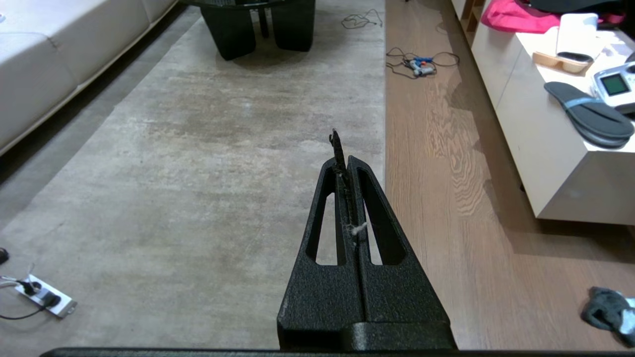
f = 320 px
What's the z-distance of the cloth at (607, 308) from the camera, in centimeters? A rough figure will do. That's 88 centimeters.
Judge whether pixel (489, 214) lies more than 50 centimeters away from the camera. yep
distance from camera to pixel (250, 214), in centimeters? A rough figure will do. Roughly 119 centimeters.
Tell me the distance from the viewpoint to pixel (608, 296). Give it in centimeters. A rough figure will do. Looks like 91 centimeters.
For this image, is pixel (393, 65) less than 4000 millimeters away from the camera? yep
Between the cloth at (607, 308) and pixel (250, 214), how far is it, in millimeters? Roughly 1123 millimeters in a straight line.
